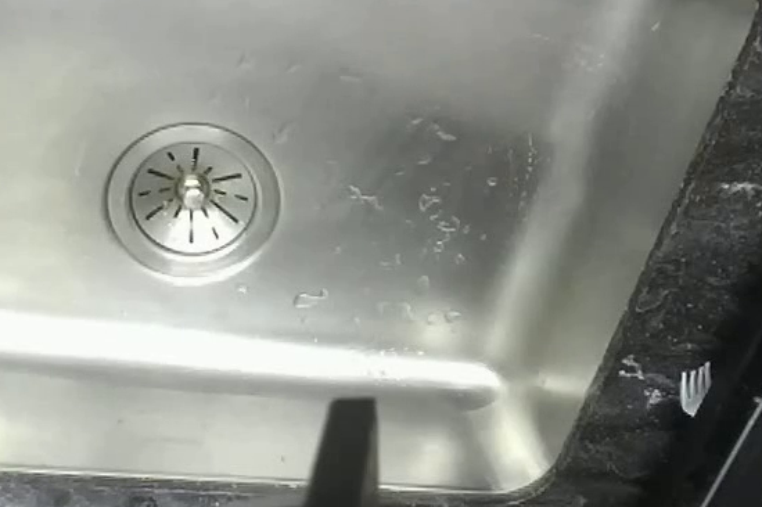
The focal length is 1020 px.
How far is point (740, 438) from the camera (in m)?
0.707
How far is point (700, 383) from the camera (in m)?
0.729
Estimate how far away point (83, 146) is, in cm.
66.3
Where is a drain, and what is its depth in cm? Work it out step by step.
Position in the image: (191, 200)
Edge pixels: (134, 142), (249, 256)
Apparent size = √((249 - 134)² + (256 - 142)²) = 162 px
True size ≈ 11.3 cm
Distance from the camera = focal length · true size / apparent size = 1020 · 11.3 / 162 = 71.1 cm
